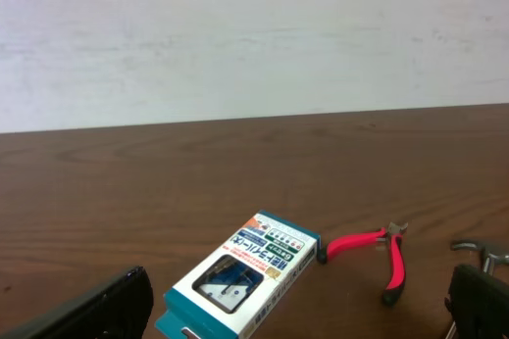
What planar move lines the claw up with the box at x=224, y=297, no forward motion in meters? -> Left 0.060 m and down 0.133 m
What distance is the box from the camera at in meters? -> Approximately 0.267 m
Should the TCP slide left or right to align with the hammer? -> Right
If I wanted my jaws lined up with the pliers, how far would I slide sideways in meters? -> Right 0.098 m
